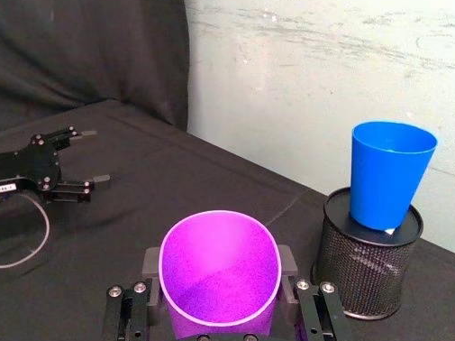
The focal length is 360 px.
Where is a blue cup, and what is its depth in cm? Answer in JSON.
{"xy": [379, 140], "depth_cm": 32.1}
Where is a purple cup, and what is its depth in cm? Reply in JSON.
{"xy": [220, 260], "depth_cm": 17.3}
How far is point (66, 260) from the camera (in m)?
0.43
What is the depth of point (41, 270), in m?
0.41
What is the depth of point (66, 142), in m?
0.45
